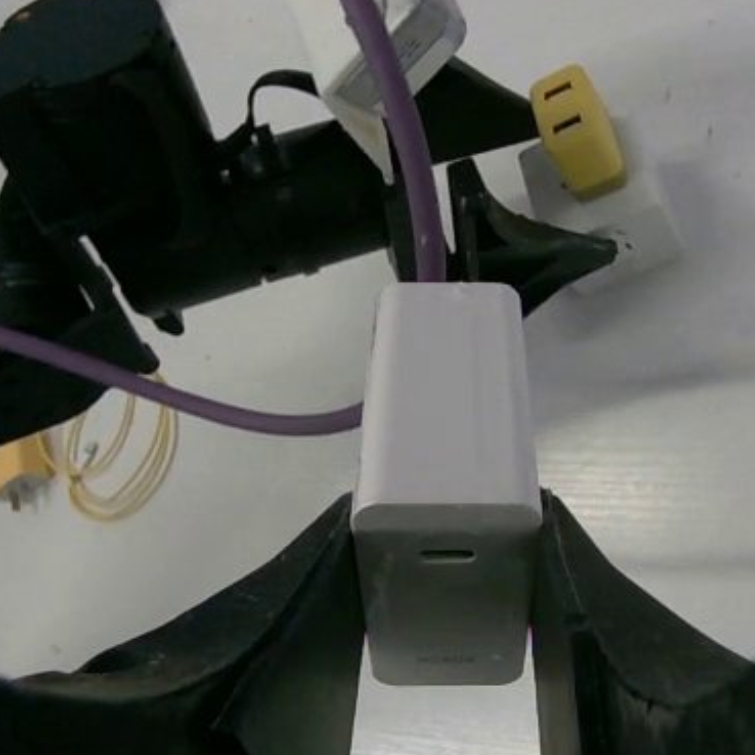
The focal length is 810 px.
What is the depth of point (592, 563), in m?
0.108
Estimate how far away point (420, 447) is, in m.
0.126
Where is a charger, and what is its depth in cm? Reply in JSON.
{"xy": [447, 498], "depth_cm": 11.9}
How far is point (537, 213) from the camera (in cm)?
38.5
